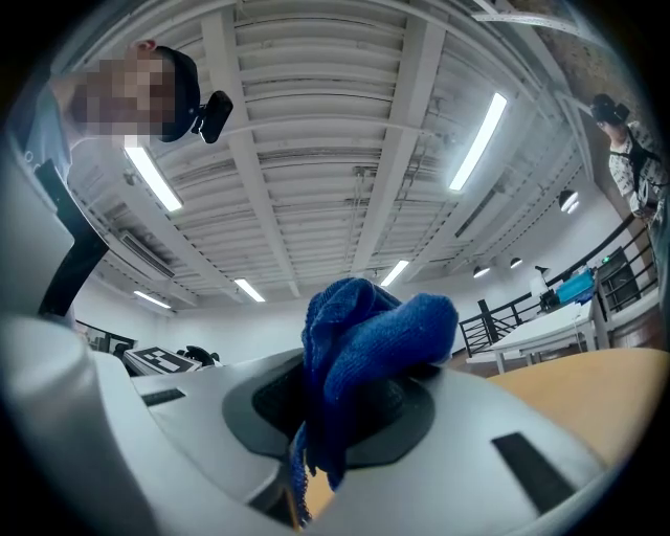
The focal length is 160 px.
> Work out whether the point at (461, 238) or the point at (451, 283) is the more distant one. Answer in a sentence.
I'd go with the point at (451, 283).
> The point at (228, 152) is how far from the camera? Tell me briefly.
Roughly 4.2 feet.
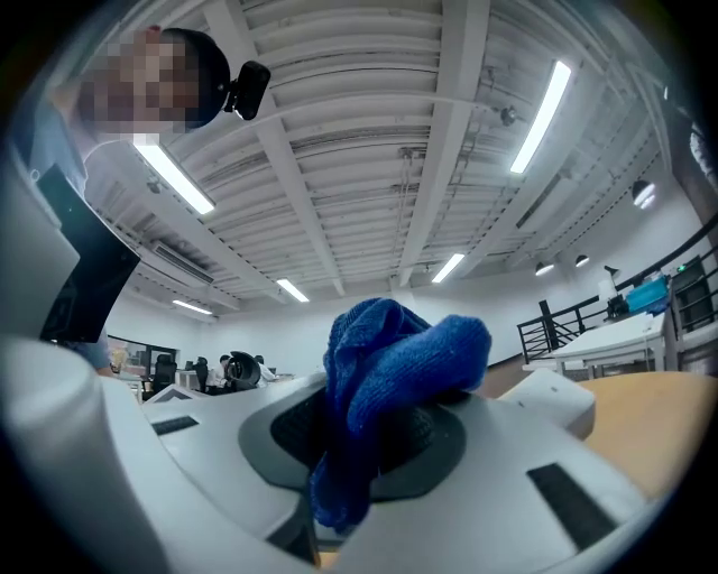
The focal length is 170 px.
> Work out whether the point at (349, 174) or the point at (292, 311) is the more distant one. Answer in a sentence.
I'd go with the point at (292, 311).
> The point at (310, 234) is how far from the camera? Tell me briefly.
Roughly 7.4 feet.
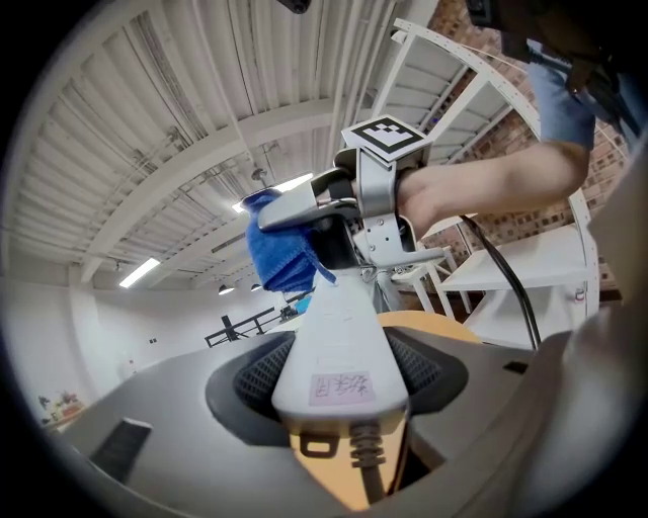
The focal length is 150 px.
> The point at (201, 242) is how far from the camera? Tell me briefly.
Roughly 8.2 feet.
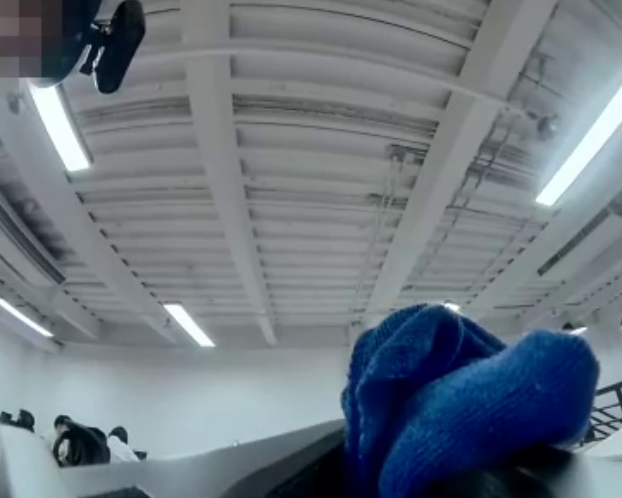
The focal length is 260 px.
> The point at (543, 211) is how far from the camera? Tell me briefly.
Roughly 6.7 feet.
